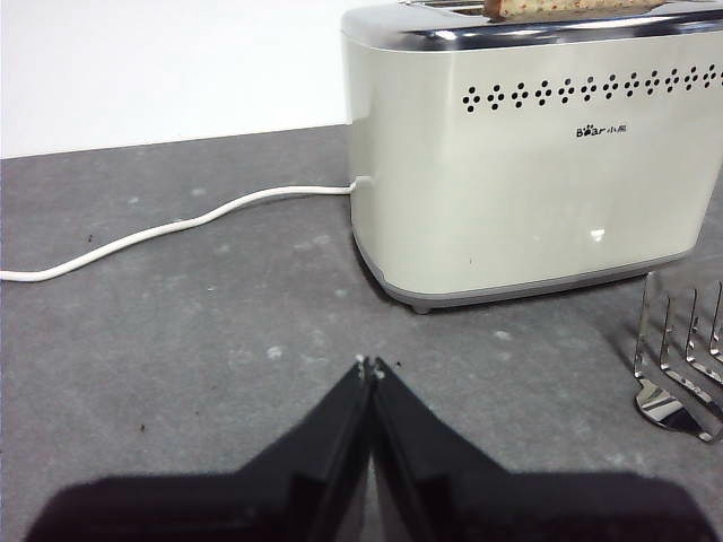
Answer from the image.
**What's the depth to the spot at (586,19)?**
26.0 centimeters

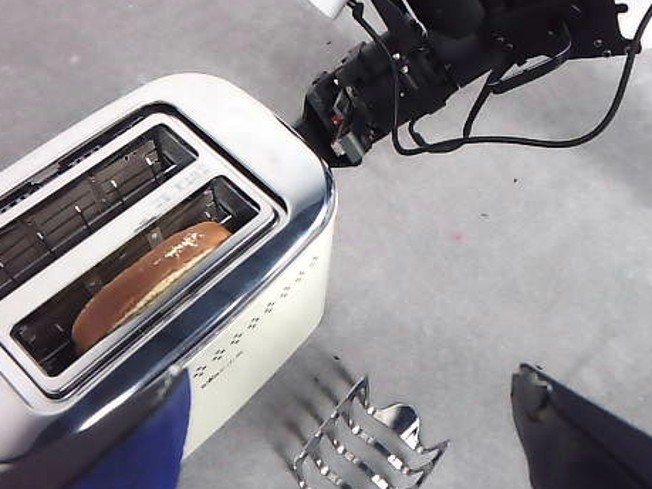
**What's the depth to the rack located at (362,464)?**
47.7 centimeters

